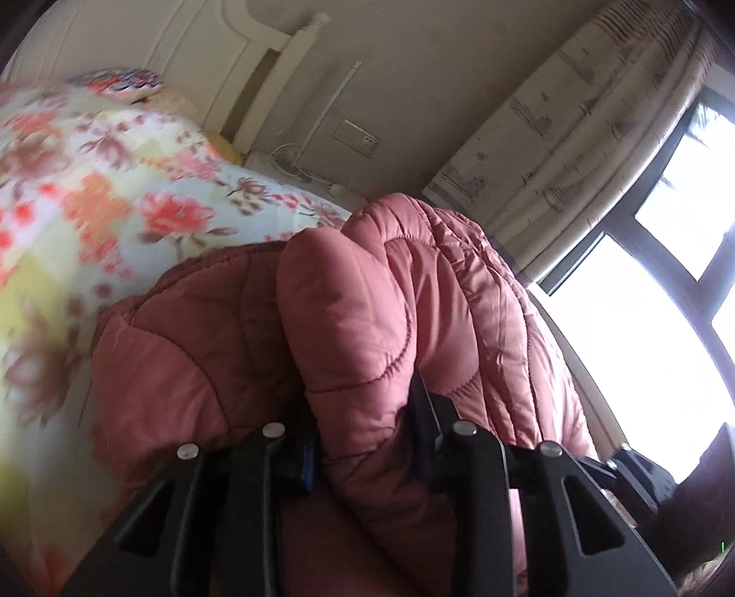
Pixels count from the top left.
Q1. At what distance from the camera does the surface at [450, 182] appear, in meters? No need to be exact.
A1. In camera coordinates, the surface at [450, 182] has a depth of 0.92 m.

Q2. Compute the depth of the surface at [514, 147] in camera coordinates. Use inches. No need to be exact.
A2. Along the camera's viewing axis, the surface at [514, 147] is 32 in out.

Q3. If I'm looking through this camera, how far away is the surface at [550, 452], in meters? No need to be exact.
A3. The range from the camera to the surface at [550, 452] is 0.06 m.

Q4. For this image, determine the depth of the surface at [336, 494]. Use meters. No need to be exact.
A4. Looking through the camera, the surface at [336, 494] is about 0.08 m away.

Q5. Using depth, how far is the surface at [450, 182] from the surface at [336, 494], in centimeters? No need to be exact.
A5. The surface at [450, 182] and the surface at [336, 494] sit about 100 cm from each other.

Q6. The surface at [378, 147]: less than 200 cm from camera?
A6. yes

